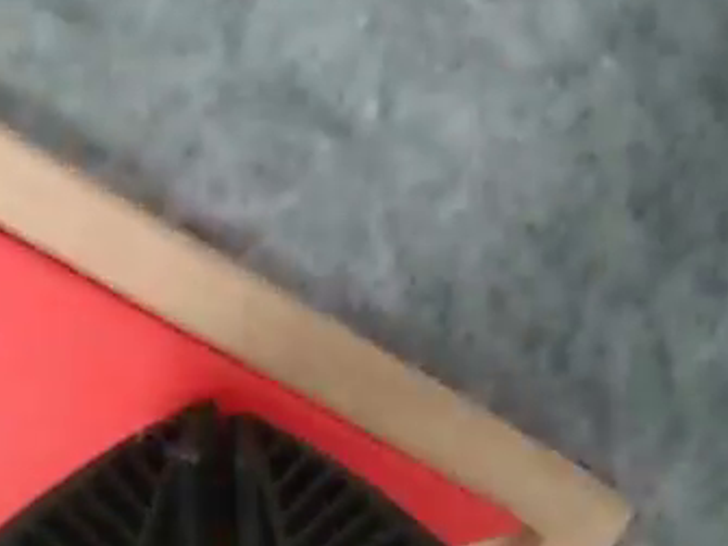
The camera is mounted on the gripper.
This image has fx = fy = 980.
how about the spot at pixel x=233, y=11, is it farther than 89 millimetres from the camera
yes
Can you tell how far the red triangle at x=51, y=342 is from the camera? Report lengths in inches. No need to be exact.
around 5 inches
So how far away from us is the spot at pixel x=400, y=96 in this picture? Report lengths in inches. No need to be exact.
around 5 inches
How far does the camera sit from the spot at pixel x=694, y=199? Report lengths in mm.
around 131 millimetres
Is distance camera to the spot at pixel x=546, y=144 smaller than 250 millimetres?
yes
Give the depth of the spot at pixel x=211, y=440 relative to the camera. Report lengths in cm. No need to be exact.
around 12 centimetres
